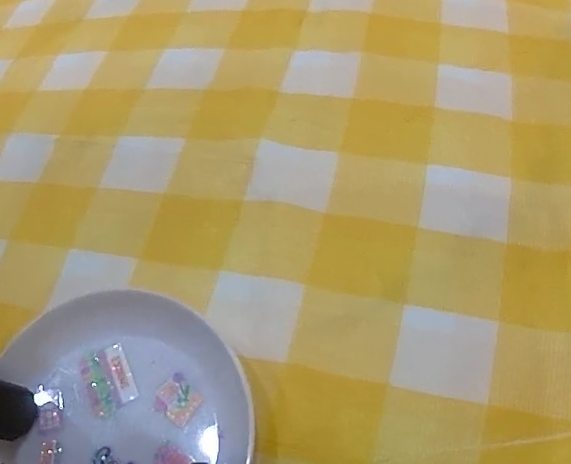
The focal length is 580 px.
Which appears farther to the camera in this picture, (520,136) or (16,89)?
(16,89)

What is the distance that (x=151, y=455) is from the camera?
13.5 cm

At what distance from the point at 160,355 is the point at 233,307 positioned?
3.9 centimetres

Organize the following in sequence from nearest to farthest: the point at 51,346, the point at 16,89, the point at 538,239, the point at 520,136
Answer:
the point at 51,346, the point at 538,239, the point at 520,136, the point at 16,89

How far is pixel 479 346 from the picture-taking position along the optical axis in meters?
0.162

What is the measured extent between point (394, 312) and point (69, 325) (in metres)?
0.094

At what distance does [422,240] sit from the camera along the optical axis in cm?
18.3

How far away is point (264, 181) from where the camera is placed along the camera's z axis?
20.4 centimetres

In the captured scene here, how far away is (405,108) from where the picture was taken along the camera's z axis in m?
0.213

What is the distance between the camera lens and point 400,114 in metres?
0.212

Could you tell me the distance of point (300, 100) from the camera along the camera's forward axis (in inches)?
8.75

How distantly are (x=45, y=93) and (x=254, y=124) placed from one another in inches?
4.30

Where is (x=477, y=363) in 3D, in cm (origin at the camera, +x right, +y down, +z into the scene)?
(5.6, 3.6, 16.0)

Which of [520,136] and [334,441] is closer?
[334,441]

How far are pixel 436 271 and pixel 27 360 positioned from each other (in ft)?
0.406

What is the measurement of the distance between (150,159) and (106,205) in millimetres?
25

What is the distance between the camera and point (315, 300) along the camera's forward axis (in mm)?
177

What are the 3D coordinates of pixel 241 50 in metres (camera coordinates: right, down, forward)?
(-0.018, -0.079, 0.244)

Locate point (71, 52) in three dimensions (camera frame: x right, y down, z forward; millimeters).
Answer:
(-103, -93, 268)

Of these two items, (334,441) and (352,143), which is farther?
(352,143)

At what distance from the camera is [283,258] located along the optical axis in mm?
187

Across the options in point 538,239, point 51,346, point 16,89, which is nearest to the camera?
point 51,346

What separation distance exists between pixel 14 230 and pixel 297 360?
0.126 metres
